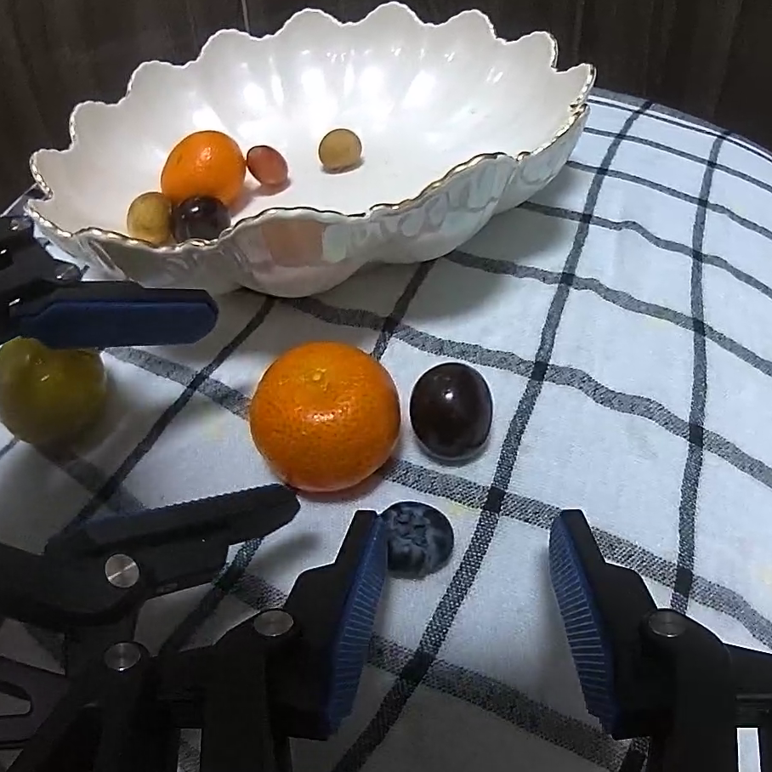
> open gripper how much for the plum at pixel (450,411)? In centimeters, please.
2.5 centimeters
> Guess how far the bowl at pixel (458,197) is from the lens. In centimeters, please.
15.5 centimeters
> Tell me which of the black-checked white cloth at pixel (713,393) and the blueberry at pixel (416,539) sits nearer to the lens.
The blueberry
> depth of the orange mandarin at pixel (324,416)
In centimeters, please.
13.4 centimeters
